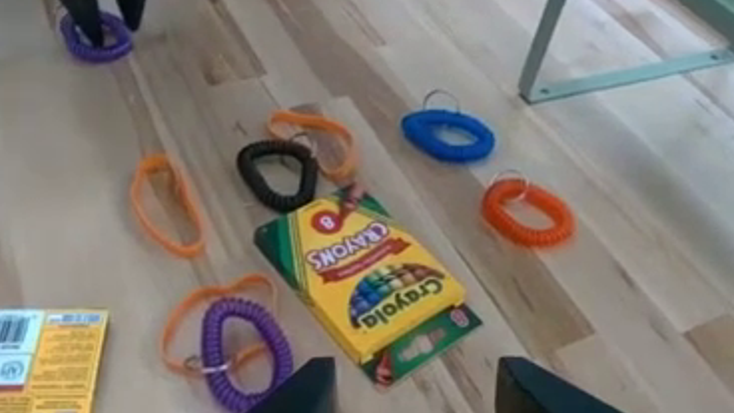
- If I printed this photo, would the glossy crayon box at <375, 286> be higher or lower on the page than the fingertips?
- Higher.
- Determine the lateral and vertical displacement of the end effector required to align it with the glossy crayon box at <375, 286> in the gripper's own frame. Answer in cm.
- 1 cm left, then 7 cm down.
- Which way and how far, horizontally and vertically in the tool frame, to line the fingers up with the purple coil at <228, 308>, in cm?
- 8 cm left, then 7 cm down.
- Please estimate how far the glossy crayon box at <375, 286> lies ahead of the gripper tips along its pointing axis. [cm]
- ~22 cm.
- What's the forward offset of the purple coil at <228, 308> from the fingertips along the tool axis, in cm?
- ~19 cm.
